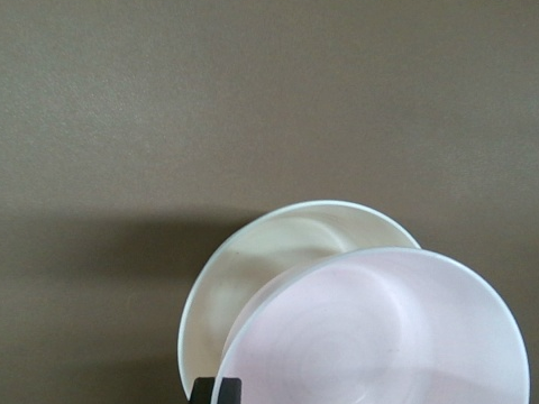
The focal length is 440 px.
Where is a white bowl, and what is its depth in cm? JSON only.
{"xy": [263, 262], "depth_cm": 22.4}
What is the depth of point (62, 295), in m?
0.205
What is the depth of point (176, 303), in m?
0.218
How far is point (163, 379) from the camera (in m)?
0.224
